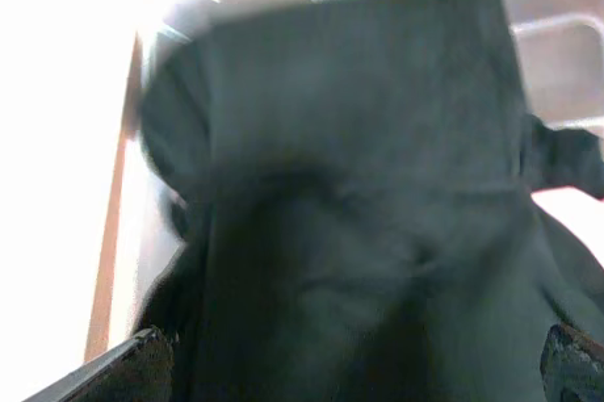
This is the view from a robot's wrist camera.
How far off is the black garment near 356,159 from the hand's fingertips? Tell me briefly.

I estimate 14.7 cm.

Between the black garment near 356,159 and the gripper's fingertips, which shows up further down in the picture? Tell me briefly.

In the picture, the gripper's fingertips appear further down.

